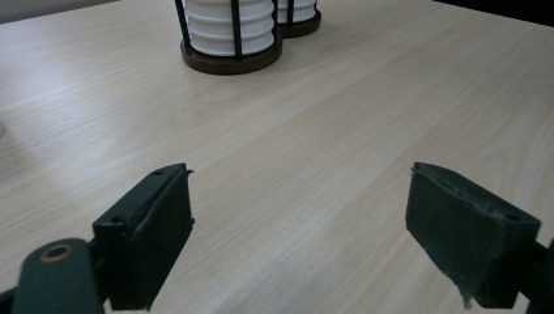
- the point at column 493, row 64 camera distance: 0.284 m
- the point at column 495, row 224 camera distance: 0.062 m
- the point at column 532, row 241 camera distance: 0.061 m
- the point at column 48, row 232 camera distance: 0.150 m
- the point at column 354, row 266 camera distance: 0.137 m
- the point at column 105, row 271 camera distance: 0.063 m
